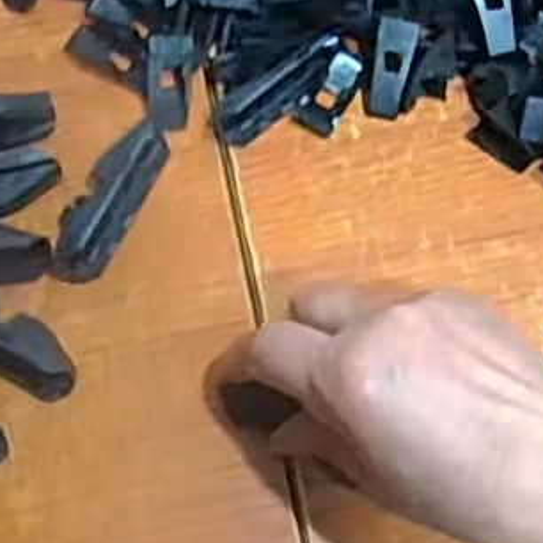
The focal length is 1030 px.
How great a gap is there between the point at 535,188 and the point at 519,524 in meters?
0.182

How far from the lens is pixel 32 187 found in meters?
0.422

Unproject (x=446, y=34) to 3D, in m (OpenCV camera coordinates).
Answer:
(0.077, -0.104, 0.455)

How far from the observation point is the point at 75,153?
43.8 cm

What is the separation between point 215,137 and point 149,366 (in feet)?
0.348

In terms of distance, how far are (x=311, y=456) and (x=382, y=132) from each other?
0.488ft

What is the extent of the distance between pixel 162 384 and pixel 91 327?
0.038 metres

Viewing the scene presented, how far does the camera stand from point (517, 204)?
17.27 inches

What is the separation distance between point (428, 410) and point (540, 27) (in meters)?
0.210

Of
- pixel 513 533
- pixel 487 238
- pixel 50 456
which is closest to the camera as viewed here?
pixel 513 533

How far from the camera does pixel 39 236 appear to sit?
41.0 centimetres

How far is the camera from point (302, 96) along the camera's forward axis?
0.447 m

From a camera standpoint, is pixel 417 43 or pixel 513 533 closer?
pixel 513 533

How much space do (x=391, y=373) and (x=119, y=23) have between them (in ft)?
0.754

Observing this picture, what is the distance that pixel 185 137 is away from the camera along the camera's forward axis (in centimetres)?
44.3

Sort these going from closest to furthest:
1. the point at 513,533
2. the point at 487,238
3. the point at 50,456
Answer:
the point at 513,533 < the point at 50,456 < the point at 487,238

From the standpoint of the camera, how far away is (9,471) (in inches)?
15.13

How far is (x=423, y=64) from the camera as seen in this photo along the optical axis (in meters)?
0.449

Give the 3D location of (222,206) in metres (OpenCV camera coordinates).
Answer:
(-0.020, -0.027, 0.432)

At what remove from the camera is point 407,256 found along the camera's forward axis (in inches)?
16.68

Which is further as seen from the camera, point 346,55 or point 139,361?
point 346,55

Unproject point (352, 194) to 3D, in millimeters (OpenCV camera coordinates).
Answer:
(34, -33, 436)
